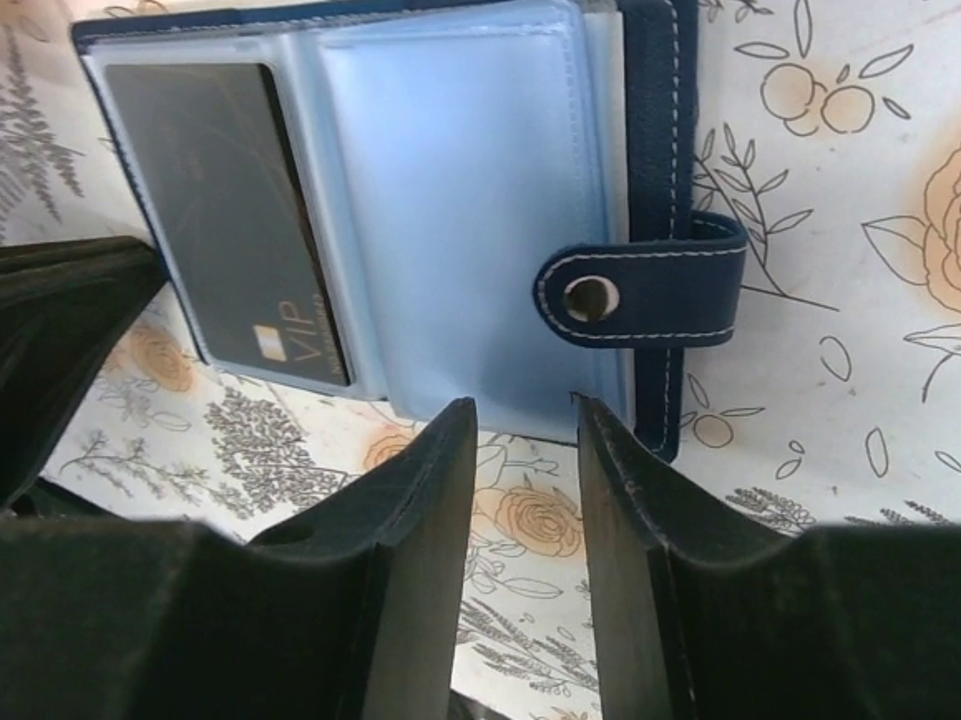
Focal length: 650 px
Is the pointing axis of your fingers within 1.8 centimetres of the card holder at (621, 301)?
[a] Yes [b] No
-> b
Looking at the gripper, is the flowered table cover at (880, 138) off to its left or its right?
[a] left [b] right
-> b
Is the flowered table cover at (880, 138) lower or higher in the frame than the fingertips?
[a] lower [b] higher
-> b
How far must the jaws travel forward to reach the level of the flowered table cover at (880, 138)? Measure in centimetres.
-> 1.6 centimetres
